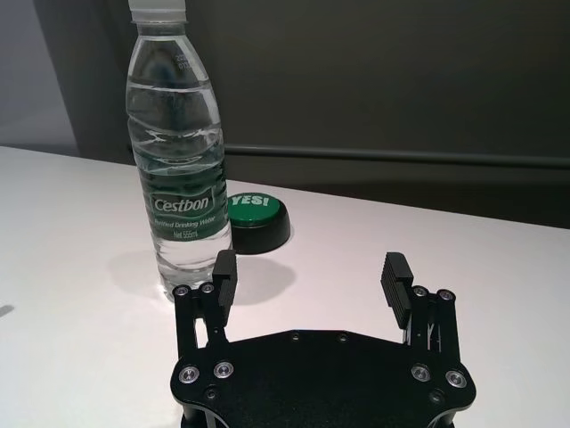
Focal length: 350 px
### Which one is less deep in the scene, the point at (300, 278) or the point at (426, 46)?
the point at (300, 278)

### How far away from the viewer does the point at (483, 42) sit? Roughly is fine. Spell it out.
sixty-six centimetres

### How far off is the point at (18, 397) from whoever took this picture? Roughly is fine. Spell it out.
twenty-three centimetres

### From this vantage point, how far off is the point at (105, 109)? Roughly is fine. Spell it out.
sixty-seven centimetres

